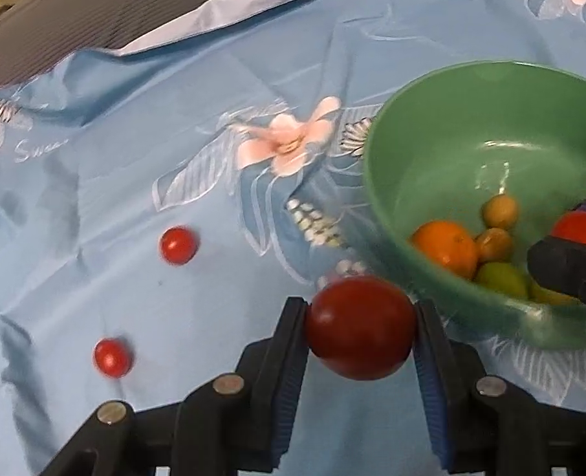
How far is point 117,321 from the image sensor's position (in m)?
0.29

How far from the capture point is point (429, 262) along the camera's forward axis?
0.559 ft

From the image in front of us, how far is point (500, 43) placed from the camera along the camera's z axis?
40.2 cm

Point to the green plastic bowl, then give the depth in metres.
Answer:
[494,125], 0.271 metres

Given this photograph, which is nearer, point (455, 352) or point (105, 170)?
point (455, 352)

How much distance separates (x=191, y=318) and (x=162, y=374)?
46mm

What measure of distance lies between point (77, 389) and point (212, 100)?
328mm

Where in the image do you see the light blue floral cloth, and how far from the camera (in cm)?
[106,151], 42.9 cm

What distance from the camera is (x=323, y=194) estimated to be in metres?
0.29

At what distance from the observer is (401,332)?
0.10m

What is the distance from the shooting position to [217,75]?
0.46 meters

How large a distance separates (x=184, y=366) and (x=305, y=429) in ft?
0.31

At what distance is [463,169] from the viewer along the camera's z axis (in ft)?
0.91

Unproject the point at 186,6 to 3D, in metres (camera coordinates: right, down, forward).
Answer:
(-0.172, -0.332, 0.499)

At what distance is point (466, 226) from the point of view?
0.833ft

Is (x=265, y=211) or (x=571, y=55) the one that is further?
(x=571, y=55)

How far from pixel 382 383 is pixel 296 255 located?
11.0cm

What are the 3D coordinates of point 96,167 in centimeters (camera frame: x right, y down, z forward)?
(-22.8, -7.4, 41.0)

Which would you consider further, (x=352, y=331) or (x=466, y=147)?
(x=466, y=147)
